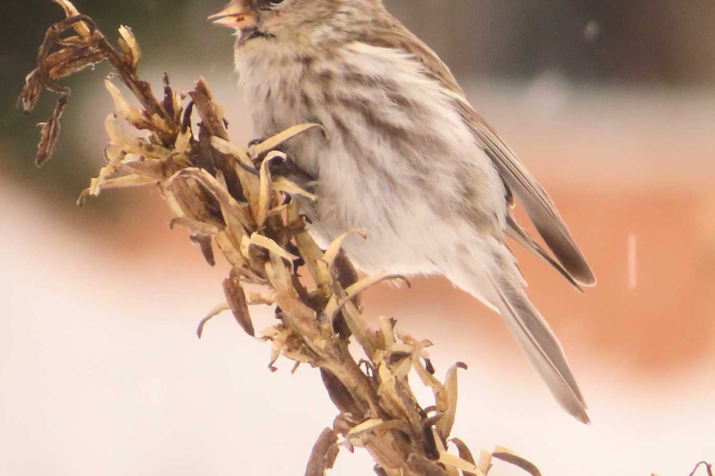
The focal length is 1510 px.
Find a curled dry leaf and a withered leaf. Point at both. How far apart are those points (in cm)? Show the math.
Curled dry leaf: at (318, 463), depth ≈ 33.1 cm
Withered leaf: at (50, 133), depth ≈ 31.7 cm
Difference in the image plane ≈ 9.2 cm
Depth difference = 33.1 - 31.7 = 1.4 cm
Straight-line distance = √(difference in the image plane² + depth difference²) = √(9.2² + 1.4²) = 9.3 cm
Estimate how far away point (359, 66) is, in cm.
47.9
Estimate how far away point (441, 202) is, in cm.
47.6
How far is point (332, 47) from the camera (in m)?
0.481
